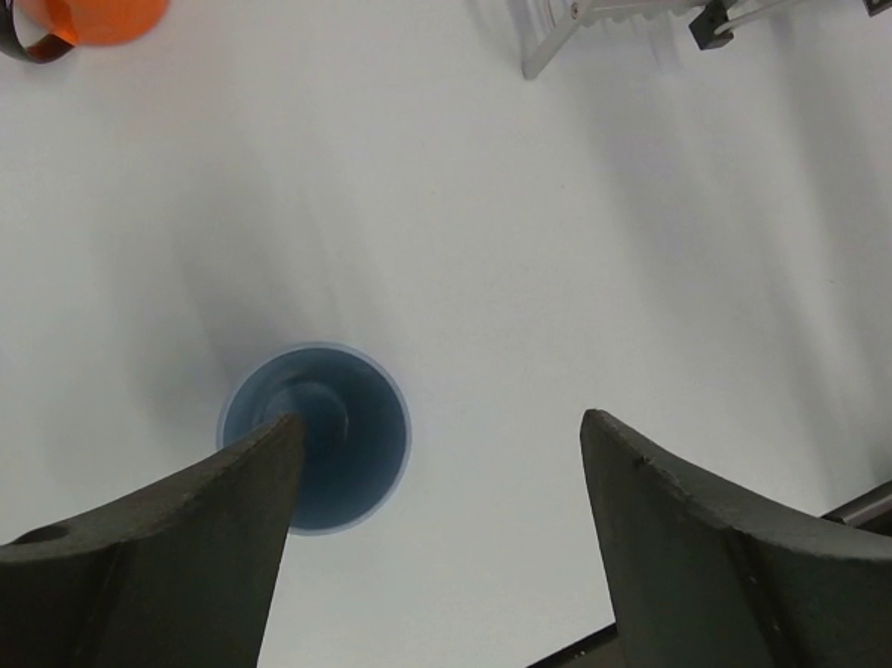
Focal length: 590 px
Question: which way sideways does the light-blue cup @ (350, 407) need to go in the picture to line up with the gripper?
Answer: right

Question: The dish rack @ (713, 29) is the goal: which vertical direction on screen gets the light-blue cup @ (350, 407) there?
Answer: up

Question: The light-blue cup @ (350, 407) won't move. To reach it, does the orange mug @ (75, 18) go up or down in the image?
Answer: down

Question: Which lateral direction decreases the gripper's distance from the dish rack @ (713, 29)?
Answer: right

